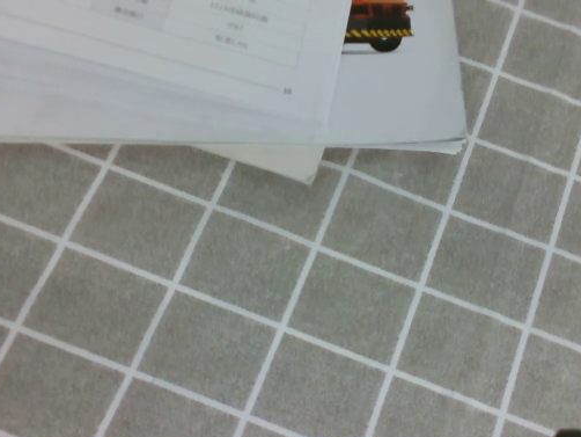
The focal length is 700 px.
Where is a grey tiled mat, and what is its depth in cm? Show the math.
Pixel: (243, 349)
Opposite edges: (158, 330), (258, 369)
Size in pixels = √((258 − 158)² + (369 − 330)²) = 107 px
True size ≈ 4.4 cm
Distance from the camera = focal length × true size ÷ size in pixels = 700 × 4.4 ÷ 107 = 28.8 cm
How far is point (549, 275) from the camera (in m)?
0.315
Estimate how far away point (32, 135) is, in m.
0.299
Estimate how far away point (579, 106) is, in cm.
34.5
